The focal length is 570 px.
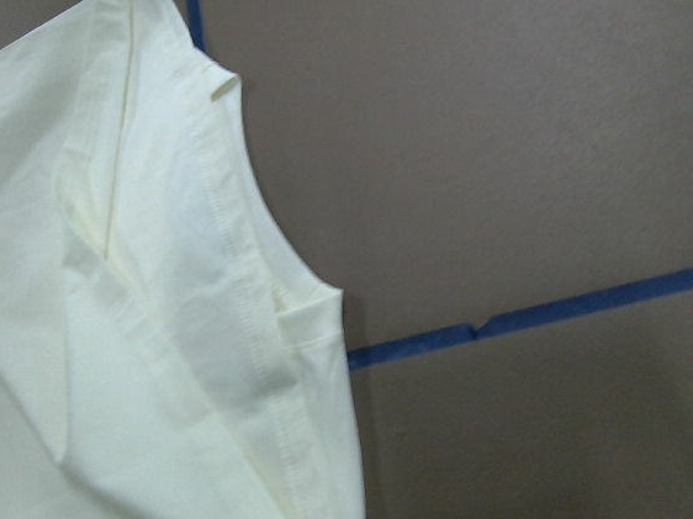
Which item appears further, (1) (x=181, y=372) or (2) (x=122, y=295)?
(2) (x=122, y=295)

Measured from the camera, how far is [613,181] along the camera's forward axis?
28.3cm

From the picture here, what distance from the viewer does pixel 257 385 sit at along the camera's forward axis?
0.306 metres

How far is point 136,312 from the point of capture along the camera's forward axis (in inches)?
13.51

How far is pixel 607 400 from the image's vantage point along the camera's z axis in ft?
0.849

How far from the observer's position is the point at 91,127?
15.86 inches

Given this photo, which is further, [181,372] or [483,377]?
[181,372]

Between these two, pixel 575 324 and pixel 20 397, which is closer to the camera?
pixel 575 324

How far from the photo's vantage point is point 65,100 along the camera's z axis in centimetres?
41.7

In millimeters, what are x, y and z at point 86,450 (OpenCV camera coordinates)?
(-144, 106, 322)

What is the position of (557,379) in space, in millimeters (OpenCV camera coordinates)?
(100, 57, 268)

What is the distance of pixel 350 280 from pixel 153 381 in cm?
12.6

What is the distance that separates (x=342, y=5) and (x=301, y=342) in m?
0.216

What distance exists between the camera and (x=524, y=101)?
1.013 ft

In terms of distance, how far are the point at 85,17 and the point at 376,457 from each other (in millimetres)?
378

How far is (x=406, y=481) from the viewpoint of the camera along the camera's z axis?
0.278 meters

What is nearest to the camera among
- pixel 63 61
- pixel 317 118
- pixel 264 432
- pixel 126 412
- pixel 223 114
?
pixel 264 432

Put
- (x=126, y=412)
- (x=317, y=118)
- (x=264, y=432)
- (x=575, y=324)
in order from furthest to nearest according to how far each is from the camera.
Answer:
(x=317, y=118) > (x=126, y=412) > (x=264, y=432) > (x=575, y=324)

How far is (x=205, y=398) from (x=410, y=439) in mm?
114

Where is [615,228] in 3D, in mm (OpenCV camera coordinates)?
(132, -15, 277)

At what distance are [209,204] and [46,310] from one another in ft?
0.418

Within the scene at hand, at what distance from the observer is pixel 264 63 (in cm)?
37.1

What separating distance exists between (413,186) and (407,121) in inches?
1.62
